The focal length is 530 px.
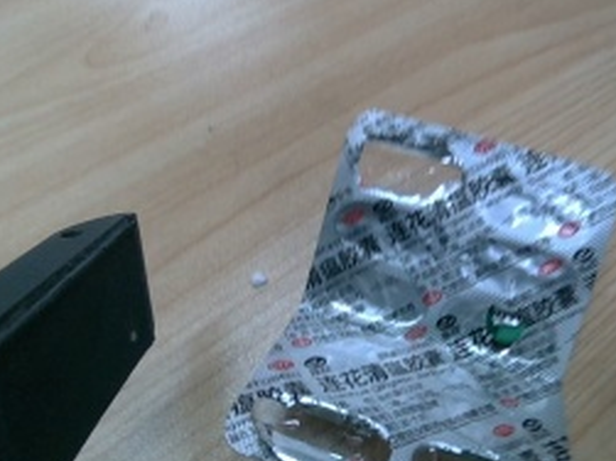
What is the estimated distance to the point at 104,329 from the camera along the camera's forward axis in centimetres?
8.3

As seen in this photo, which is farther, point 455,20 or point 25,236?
point 455,20

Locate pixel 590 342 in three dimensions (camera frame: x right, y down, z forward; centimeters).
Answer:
(6.3, 2.5, 11.1)

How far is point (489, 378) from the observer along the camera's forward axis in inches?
4.07

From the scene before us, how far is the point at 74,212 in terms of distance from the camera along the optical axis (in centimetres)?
13.9

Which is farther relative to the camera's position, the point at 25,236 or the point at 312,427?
the point at 25,236

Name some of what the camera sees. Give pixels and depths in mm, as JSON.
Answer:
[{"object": "used foil blister pack", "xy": [442, 324], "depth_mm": 110}]

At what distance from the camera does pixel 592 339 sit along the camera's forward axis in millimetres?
111

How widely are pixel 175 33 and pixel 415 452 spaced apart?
0.134m

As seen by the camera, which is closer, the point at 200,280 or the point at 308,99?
the point at 200,280

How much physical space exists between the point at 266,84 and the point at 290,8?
0.030 m

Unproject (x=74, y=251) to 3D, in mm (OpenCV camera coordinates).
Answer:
(-34, 3, 83)

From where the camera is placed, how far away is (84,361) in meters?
0.078

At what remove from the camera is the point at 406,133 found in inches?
4.30

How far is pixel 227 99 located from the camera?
15.1cm

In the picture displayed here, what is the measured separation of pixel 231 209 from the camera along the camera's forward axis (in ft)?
0.442

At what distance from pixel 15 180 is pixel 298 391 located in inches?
3.68

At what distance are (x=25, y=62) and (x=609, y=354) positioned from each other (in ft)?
0.567
